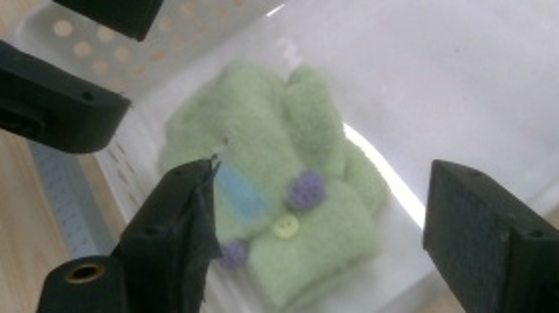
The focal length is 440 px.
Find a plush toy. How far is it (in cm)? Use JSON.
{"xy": [300, 188], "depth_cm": 18.0}
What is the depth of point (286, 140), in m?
0.18
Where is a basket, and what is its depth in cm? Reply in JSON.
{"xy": [500, 36], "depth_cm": 23.8}
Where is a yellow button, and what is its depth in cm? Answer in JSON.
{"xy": [286, 226], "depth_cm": 18.6}
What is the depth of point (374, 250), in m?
0.17
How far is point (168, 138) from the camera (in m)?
0.21
